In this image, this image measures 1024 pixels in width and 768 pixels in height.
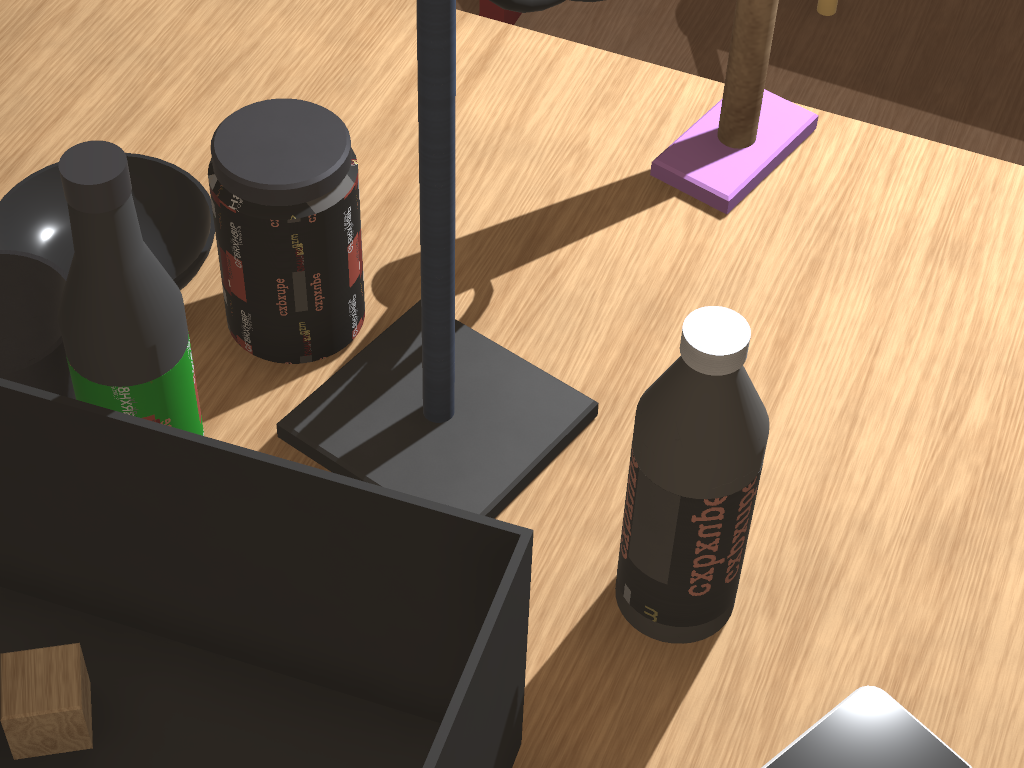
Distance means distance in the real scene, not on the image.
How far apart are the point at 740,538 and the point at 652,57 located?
176.2 cm

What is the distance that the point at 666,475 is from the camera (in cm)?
82.8

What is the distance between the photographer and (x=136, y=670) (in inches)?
35.35

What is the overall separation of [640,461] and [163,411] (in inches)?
9.42

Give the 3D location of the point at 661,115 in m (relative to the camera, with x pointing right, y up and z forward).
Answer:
(0.099, 0.177, 1.199)

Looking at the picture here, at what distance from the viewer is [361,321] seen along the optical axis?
1.051m

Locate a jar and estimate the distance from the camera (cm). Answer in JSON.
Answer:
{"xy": [288, 230], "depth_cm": 95.7}

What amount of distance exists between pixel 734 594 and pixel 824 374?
0.185 m

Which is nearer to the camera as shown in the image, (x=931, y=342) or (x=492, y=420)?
(x=492, y=420)

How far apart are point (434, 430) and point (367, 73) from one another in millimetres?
332

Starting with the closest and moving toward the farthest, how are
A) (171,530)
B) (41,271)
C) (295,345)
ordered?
(171,530) → (41,271) → (295,345)

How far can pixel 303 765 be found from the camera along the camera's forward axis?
0.865 m

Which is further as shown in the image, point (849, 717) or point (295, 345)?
point (295, 345)

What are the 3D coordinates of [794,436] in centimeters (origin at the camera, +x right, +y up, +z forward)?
(15.8, -2.9, 101.5)

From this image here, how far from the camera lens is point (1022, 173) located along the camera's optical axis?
46.04 inches

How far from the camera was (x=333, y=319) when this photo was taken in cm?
101.9

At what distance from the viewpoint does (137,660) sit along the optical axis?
90.2 centimetres

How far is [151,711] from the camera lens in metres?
0.883
